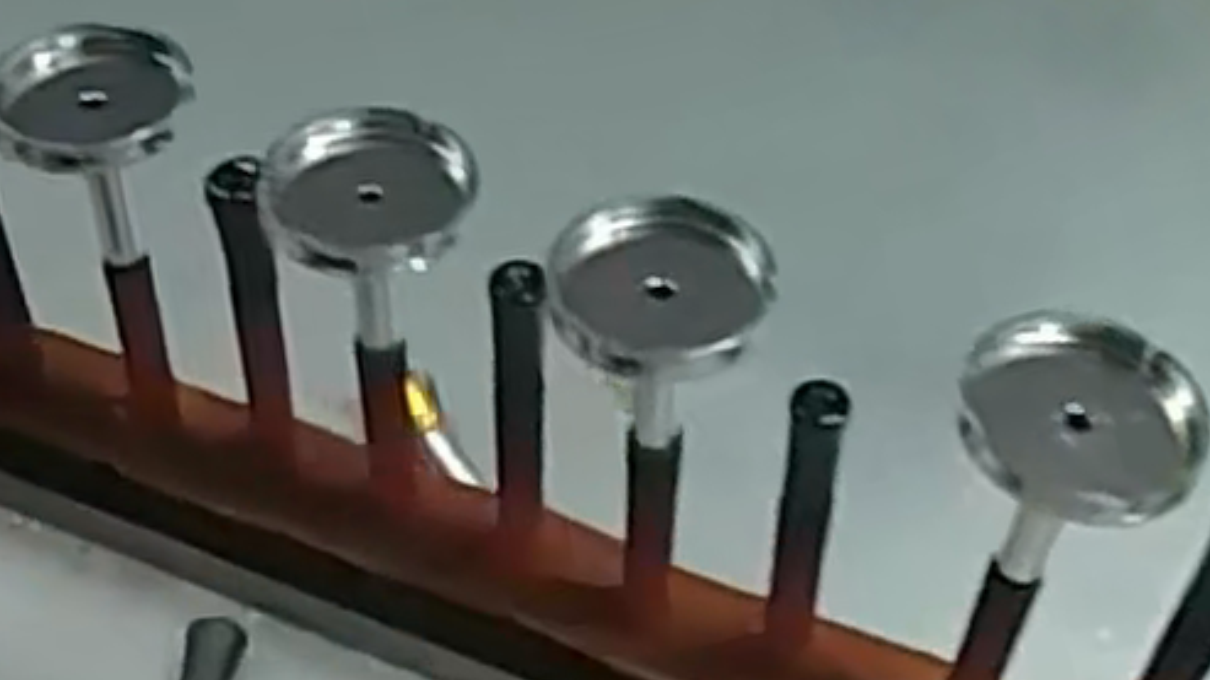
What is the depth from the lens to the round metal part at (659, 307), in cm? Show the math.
Edge pixels: (719, 207), (589, 367)
Real size across the line of sight: about 6.3 cm
Apparent size = sqrt((719 - 589)^2 + (367 - 207)^2) = 206 px
Focal length: about 1700 px
Distance from the camera = focal length * real size / apparent size = 1700 * 6.3 / 206 = 52.0 cm
